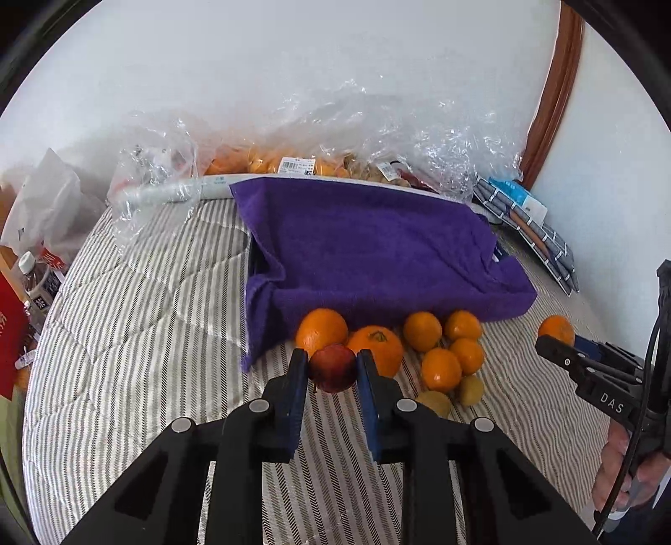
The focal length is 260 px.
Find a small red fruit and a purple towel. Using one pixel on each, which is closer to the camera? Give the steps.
Small red fruit: at (331, 366), depth ~ 11.3 cm
Purple towel: at (376, 254), depth ~ 28.3 cm
Compare the depths: 11.3 < 28.3
Answer: small red fruit
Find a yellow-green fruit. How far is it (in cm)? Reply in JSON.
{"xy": [436, 402], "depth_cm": 15.8}
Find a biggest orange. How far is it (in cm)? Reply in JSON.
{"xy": [385, 347], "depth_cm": 16.9}
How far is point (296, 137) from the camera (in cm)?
37.9
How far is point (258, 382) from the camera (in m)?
0.170
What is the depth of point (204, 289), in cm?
21.6
